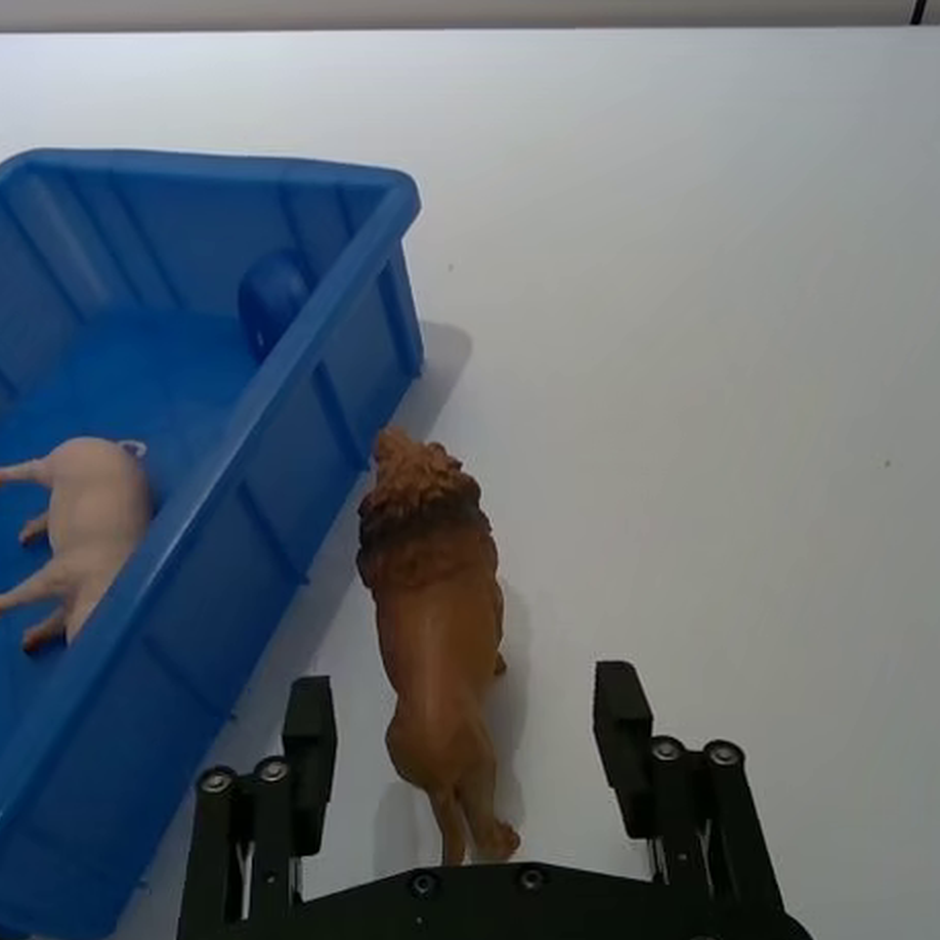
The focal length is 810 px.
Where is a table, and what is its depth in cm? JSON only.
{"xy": [773, 308], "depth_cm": 29.9}
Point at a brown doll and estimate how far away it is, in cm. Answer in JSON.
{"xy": [439, 617], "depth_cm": 17.9}
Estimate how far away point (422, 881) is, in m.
0.112
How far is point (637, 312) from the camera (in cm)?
31.0
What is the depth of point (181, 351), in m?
0.334
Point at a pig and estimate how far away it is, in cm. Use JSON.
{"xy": [78, 529], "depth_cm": 24.3}
